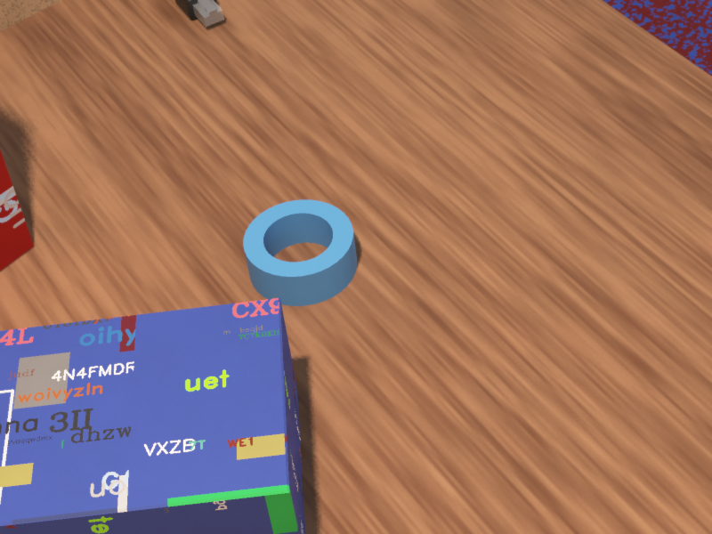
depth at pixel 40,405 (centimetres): 56
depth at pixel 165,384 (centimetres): 56
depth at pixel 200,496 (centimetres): 52
